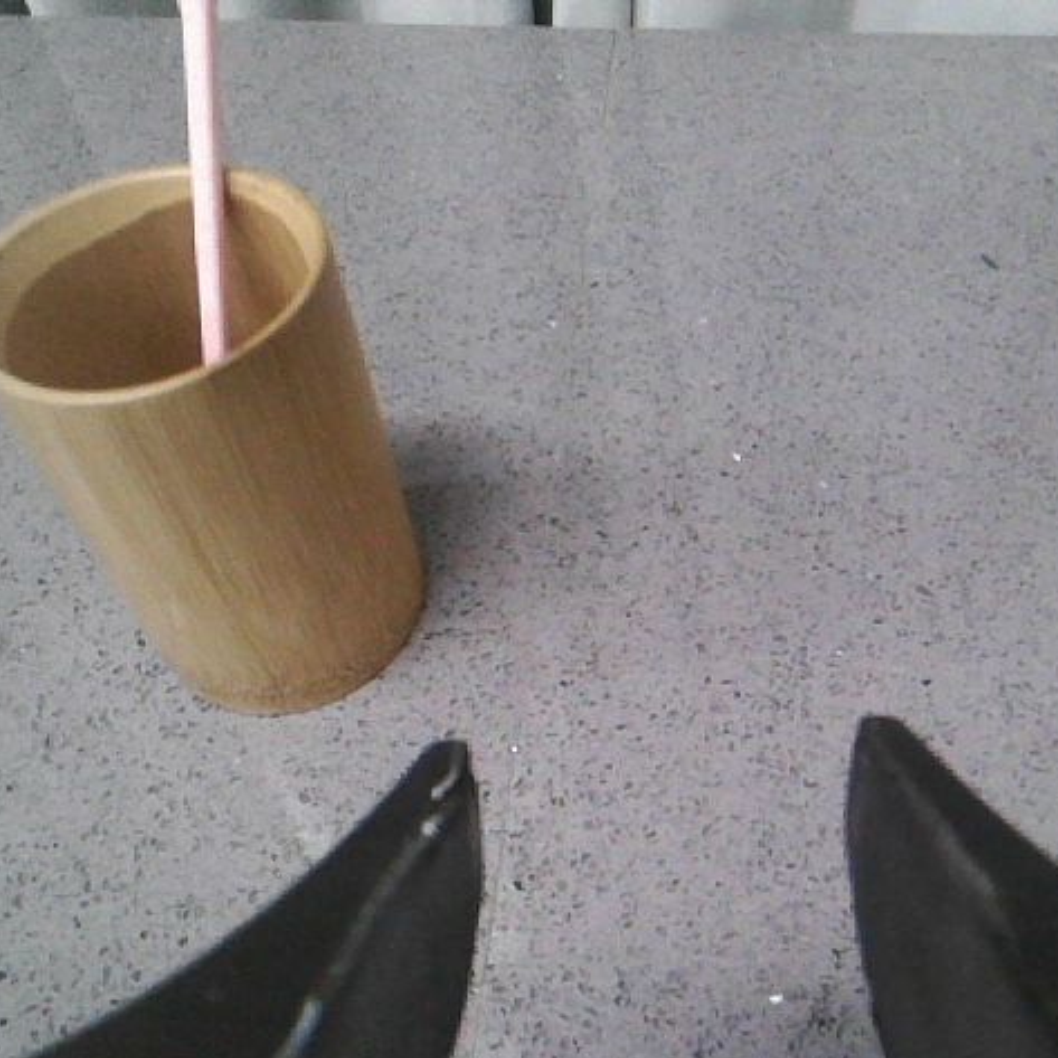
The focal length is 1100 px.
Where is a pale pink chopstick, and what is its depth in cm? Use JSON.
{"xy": [206, 182], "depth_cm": 26.7}
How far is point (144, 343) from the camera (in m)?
0.293
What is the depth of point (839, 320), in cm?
43.3
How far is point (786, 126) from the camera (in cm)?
52.2
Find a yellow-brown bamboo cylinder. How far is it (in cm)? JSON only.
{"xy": [211, 446], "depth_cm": 23.6}
